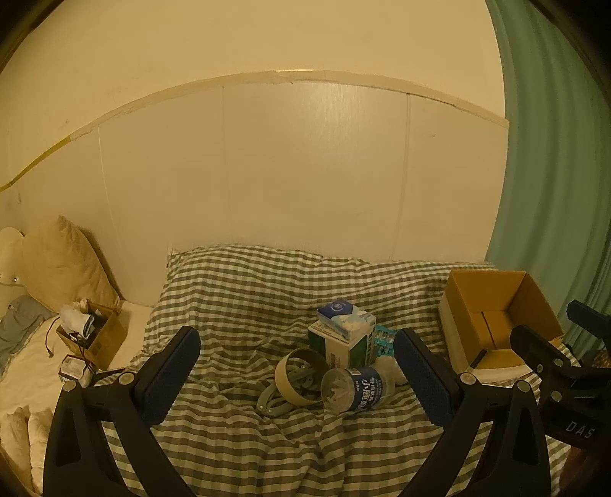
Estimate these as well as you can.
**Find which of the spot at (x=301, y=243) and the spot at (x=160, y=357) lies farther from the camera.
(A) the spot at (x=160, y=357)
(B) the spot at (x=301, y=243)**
(B)

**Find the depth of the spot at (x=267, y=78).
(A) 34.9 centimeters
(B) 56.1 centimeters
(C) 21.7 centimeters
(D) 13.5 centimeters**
(A)

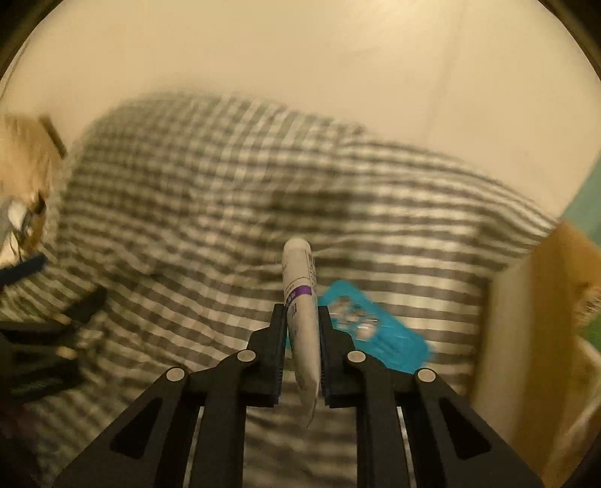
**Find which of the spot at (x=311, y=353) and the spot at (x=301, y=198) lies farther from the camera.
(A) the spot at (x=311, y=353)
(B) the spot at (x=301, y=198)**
(B)

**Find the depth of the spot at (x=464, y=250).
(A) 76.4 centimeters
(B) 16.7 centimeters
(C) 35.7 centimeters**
(B)

